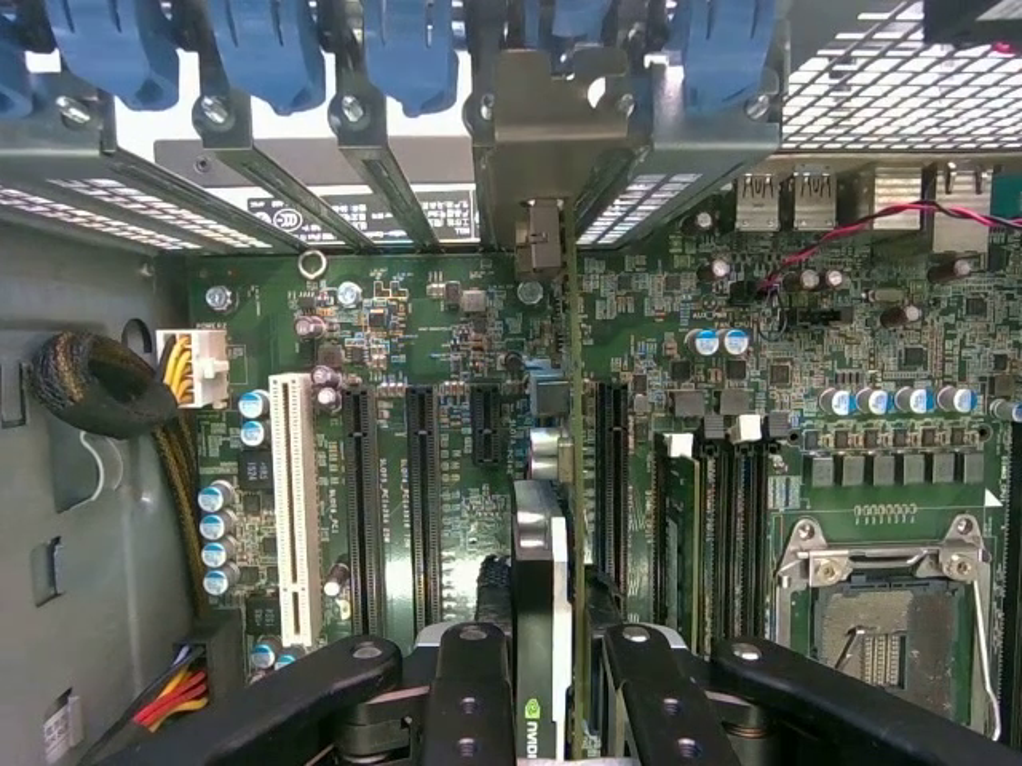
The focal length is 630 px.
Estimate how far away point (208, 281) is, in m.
0.200
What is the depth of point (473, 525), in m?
0.209
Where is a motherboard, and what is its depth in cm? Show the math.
Pixel: (796, 471)
Edge pixels: (200, 461), (1009, 481)
Apparent size = √((1009 - 200)² + (481 - 461)²) = 809 px
Physical size ≈ 27.3 cm
Distance from the camera = focal length · physical size / apparent size = 630 · 27.3 / 809 = 21.3 cm
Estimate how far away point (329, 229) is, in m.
0.168
